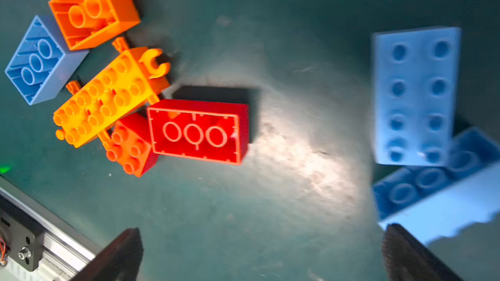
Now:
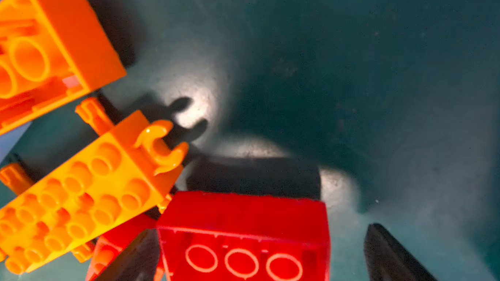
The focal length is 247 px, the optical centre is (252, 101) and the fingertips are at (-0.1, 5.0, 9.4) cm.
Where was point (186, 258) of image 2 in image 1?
[163, 131]
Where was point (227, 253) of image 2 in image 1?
[185, 126]
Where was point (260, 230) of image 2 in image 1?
[203, 109]
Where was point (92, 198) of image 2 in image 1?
[115, 91]
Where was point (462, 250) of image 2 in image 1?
[338, 150]
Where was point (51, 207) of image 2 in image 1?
[94, 97]
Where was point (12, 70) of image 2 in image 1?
[84, 12]
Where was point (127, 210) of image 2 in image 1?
[134, 95]
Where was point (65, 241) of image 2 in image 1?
[100, 120]
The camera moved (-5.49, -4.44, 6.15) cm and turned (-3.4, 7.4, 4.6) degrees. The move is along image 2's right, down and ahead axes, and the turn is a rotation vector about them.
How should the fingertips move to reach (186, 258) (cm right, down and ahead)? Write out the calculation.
Same point in image 1: (163, 131)
Lens distortion: small
With the camera's turn undone = (163, 131) rotated by (3.4, -7.4, -4.6) degrees = (128, 126)
Disparity in y = 126 − 258 = -132 px
Pixels from centre = 126 − 101 = 25 px
Depth = (focal length × move down − pixels from centre × move ahead) / disparity = (247 × (-4.44) − 25 × 6.15) / (-132) = (-1096.68 − 153.75) / (-132) = -1250.43 / (-132) = 9.5 cm
Right of the camera ≈ -2.5 cm
Down from the camera ≈ 5.6 cm
Offset = (right, down, depth) − fingertips = (-2.5, 5.6, 9.5) − (-0.1, 5.0, 9.4) = (-2.4, 0.6, 0.1) cm
Would closing now pinch that exact spot? maybe
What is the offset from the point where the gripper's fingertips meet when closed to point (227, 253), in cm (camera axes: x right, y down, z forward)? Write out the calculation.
Same point in image 1: (185, 126)
Lens distortion: small
With the camera's turn undone = (185, 126) rotated by (3.4, -7.4, -4.6) degrees = (152, 119)
Disparity in y = 119 − 253 = -134 px
Pixels from centre = 119 − 101 = 18 px
Depth = (focal length × move down − pixels from centre × move ahead) / disparity = (247 × (-4.44) − 18 × 6.15) / (-134) = (-1096.68 − 110.7) / (-134) = -1207.38 / (-134) = 9.0 cm
Right of the camera ≈ -0.9 cm
Down from the camera ≈ 5.2 cm
Offset = (right, down, depth) − fingertips = (-0.9, 5.2, 9.0) − (-0.1, 5.0, 9.4) = (-0.8, 0.2, -0.4) cm
Would closing now pinch that exact spot? yes
